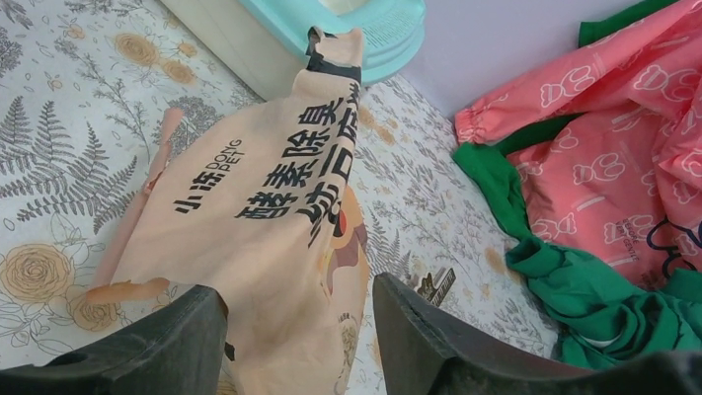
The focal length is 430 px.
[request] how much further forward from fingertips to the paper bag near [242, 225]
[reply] Approximately 2.7 centimetres.
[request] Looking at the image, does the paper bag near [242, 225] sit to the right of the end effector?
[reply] no
